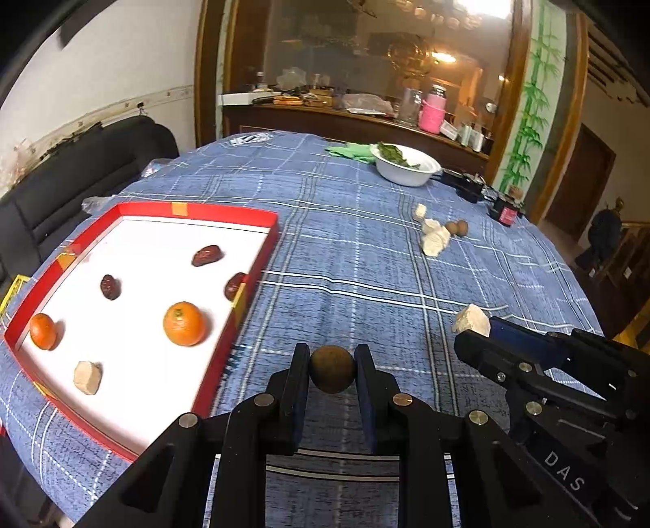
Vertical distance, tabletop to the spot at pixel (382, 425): 8.1 centimeters
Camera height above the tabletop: 15.9 centimeters
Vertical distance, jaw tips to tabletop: 4.3 centimeters
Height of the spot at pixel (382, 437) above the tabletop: 8.2 centimeters
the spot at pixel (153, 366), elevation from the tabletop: 0.0 centimeters
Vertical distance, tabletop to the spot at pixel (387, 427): 8.1 centimeters
